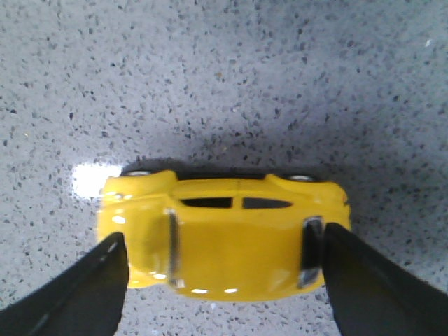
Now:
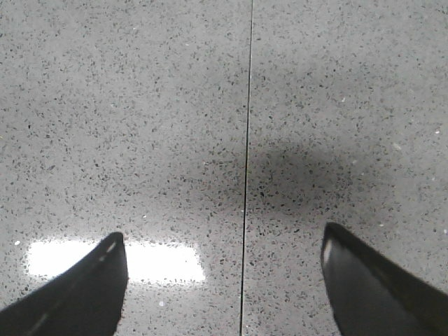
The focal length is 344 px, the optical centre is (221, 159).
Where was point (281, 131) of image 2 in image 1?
out of view
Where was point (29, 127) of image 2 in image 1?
[72, 117]
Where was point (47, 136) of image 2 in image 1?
[105, 135]
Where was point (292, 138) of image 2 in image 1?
out of view
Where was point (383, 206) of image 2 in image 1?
out of view
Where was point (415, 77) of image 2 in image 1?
out of view
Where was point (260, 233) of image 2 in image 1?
out of view
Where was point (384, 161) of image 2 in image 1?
out of view
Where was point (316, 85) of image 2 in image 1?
out of view
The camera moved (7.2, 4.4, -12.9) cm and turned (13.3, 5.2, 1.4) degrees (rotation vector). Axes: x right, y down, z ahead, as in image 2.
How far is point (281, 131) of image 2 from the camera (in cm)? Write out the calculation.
Same point in image 1: out of view, so can't triangulate
Estimated depth ~ 28.4 cm
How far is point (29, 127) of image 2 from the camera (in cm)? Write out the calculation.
Same point in image 1: (72, 117)
Lens distortion: small
Corrected for the turn = (72, 117) rotated by (-13.3, -5.2, -1.4) degrees = (33, 201)
Disparity in y = 201 - 127 = 74 px
Pixels from centre = 201 - 159 = 42 px
Depth = (focal length * move down - pixels from centre * move ahead) / disparity = (344 * 4.4 - 42 * (-12.9)) / 74 = (1513.6 - (-541.8)) / 74 = 2055.4 / 74 = 27.8 cm
